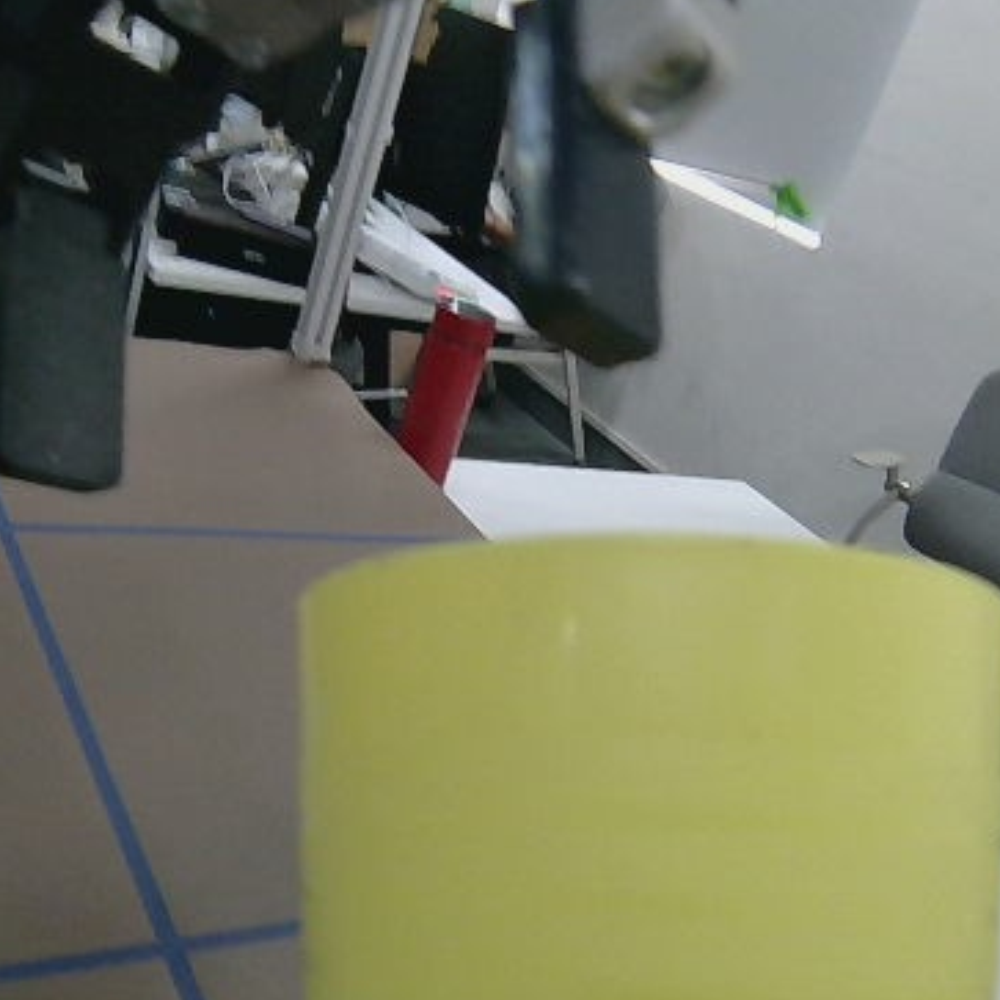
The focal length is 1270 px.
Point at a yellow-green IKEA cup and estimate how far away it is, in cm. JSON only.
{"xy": [654, 825], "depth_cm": 10.8}
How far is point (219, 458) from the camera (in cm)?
108.0
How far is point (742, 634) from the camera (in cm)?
10.9
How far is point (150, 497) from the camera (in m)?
0.981
